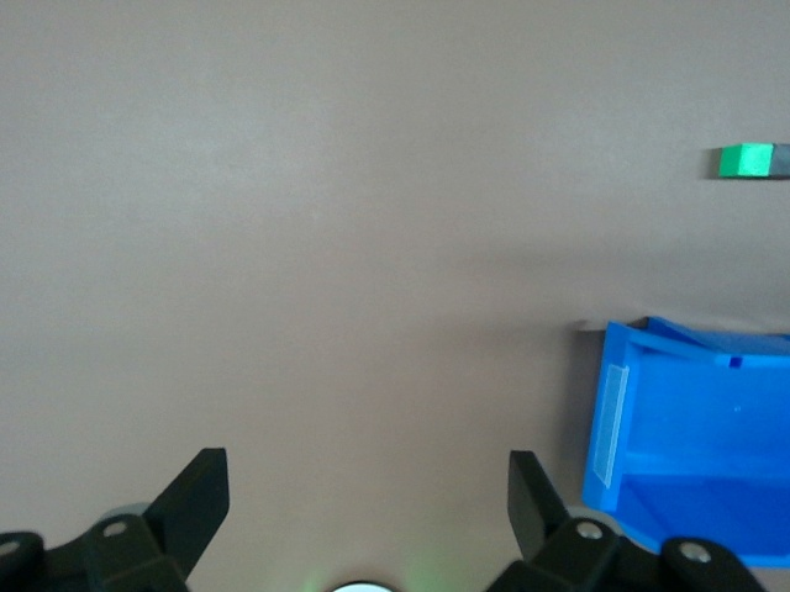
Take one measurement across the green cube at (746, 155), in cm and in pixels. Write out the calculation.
Real span: about 3.7 cm
Endpoints: (746, 143), (746, 176)
Span in the image = 176 - 143 = 33 px
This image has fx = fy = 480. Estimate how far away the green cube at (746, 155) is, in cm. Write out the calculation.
Depth = focal length * real span / span in the image = 480 * 3.7 / 33 = 53.8 cm
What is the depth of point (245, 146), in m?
0.558
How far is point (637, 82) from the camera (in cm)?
55.7
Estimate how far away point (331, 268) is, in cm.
58.8
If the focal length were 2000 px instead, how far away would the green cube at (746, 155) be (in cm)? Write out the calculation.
Depth = focal length * real span / span in the image = 2000 * 3.7 / 33 = 224.2 cm
